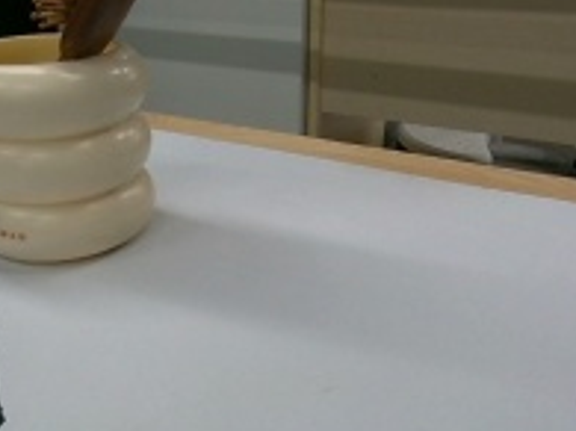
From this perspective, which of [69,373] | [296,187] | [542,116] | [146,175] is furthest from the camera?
[542,116]

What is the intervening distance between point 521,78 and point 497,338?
3.998 ft

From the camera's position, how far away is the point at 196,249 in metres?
0.34

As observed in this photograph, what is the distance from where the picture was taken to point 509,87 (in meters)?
1.40

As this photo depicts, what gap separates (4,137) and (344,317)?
17.4 centimetres

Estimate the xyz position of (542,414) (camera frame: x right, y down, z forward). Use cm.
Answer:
(8.9, 7.1, 23.1)

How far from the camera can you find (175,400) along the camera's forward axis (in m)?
0.23

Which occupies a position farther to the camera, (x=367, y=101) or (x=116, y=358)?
(x=367, y=101)

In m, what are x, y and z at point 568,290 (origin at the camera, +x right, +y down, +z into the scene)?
(0.129, 0.036, 0.308)

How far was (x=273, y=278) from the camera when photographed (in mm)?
312

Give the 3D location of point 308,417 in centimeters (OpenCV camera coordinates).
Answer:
(0.7, 7.2, 22.6)

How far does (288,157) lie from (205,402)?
0.844 ft

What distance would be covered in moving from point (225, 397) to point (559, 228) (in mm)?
224

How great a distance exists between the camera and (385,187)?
416 mm

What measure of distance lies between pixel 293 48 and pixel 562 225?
4.051 ft

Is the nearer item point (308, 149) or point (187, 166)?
point (187, 166)

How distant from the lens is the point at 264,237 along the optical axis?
0.35 meters

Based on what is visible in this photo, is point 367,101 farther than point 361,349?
Yes

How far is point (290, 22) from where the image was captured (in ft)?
4.96

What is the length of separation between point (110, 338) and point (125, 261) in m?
0.07

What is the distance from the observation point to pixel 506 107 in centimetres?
141.9

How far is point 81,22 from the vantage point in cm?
28.0

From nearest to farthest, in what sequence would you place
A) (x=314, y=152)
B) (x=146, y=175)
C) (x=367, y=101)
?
(x=146, y=175), (x=314, y=152), (x=367, y=101)
